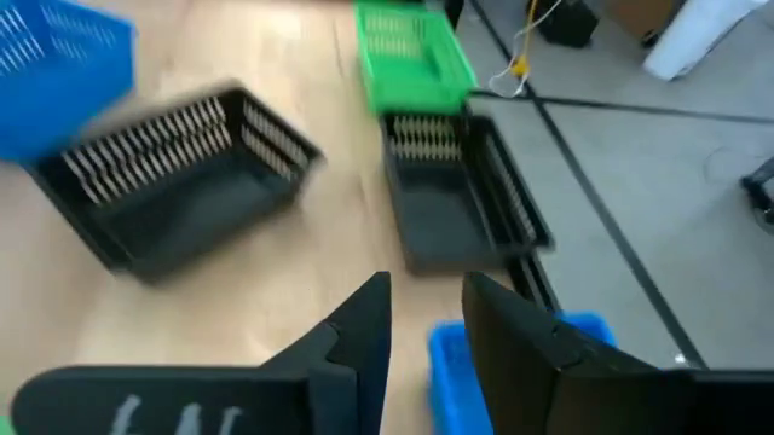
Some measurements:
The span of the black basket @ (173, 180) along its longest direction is one hundred fifty-six millimetres.
